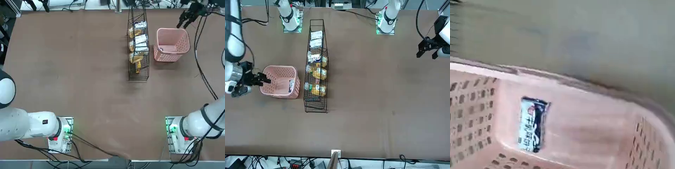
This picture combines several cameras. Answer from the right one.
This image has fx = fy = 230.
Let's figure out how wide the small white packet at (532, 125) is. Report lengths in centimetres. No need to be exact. 4 centimetres, roughly.
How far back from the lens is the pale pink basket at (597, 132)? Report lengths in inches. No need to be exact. The depth is 15 inches.
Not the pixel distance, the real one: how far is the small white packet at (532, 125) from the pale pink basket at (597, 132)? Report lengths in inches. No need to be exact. Best guess: 4 inches.
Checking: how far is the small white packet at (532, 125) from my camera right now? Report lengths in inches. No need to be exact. Estimated at 15 inches.
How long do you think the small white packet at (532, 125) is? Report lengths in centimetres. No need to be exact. Best guess, 9 centimetres.
